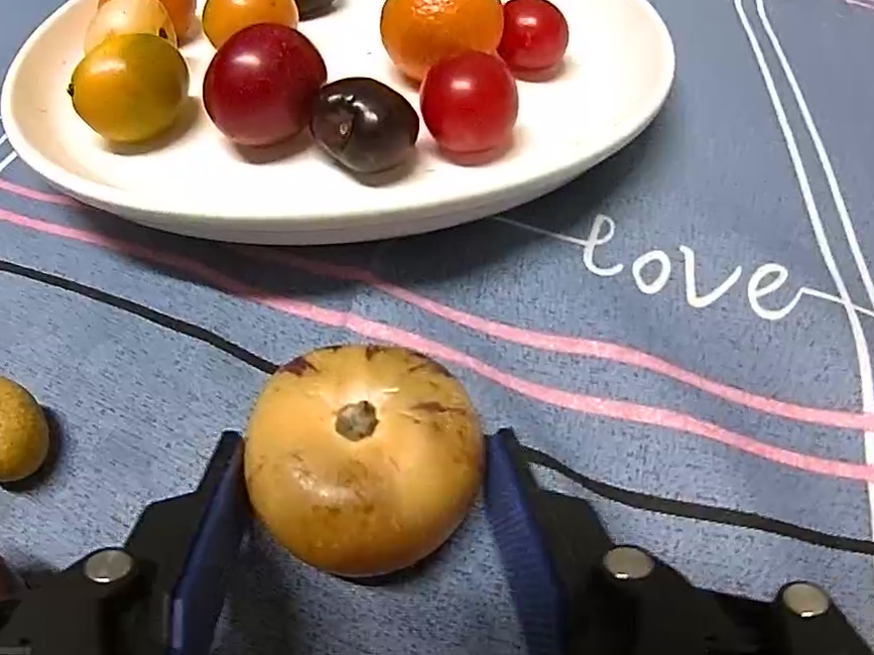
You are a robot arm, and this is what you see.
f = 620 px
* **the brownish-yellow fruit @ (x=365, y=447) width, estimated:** 44 mm
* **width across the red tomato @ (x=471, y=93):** 29 mm
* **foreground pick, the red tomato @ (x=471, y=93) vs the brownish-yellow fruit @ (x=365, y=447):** the brownish-yellow fruit
